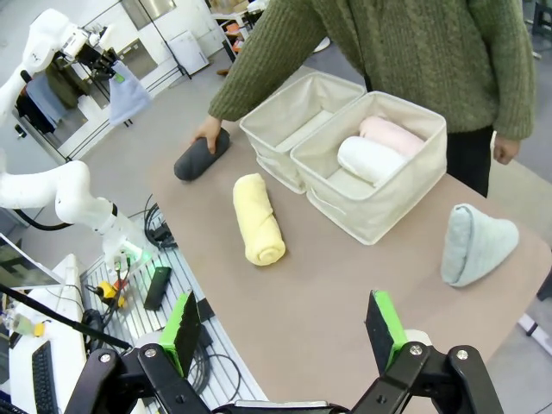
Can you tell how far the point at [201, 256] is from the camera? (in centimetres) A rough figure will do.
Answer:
76 cm
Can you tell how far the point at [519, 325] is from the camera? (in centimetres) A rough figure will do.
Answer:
107 cm
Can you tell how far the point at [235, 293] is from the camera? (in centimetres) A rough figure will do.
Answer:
67 cm
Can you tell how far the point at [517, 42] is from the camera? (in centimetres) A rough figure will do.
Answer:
37 cm
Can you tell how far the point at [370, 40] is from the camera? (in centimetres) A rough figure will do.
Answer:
61 cm
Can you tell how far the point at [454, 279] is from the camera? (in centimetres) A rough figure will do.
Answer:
48 cm
